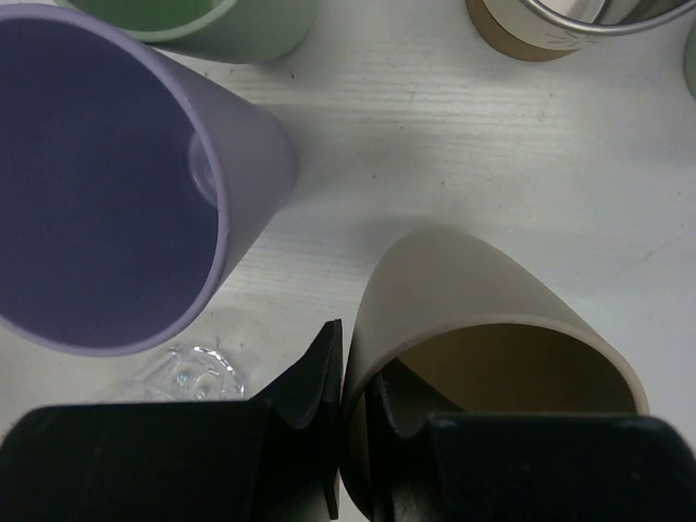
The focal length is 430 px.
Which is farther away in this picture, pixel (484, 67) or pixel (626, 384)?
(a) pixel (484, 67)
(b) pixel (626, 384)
a

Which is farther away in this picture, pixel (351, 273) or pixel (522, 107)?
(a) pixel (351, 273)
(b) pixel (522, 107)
a

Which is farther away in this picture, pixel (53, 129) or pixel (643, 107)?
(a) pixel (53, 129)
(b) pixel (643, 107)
b

